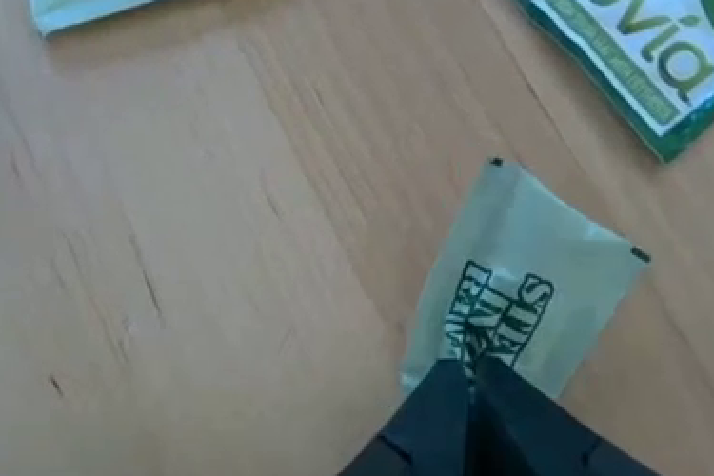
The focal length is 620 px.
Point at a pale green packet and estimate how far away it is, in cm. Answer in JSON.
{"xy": [526, 296], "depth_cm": 10.7}
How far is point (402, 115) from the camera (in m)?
0.117
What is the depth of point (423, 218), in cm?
11.4
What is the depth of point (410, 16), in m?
0.120
